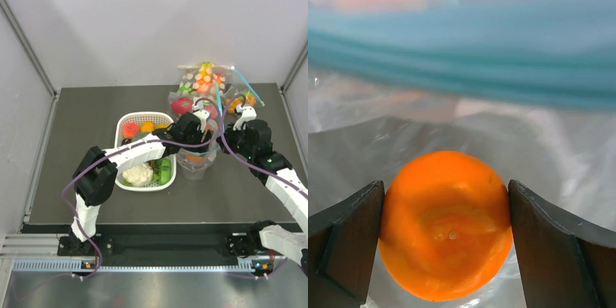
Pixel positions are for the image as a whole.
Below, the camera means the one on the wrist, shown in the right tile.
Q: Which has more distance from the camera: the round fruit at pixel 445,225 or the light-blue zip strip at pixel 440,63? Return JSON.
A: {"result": "light-blue zip strip"}
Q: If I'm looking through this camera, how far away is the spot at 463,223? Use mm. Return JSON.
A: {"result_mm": 128}
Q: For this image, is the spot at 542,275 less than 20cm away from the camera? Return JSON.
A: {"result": true}
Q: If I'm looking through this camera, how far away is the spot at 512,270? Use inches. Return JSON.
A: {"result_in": 10.5}
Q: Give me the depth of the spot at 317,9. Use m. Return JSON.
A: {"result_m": 0.181}
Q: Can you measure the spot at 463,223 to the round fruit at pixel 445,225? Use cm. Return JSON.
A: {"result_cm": 0.9}
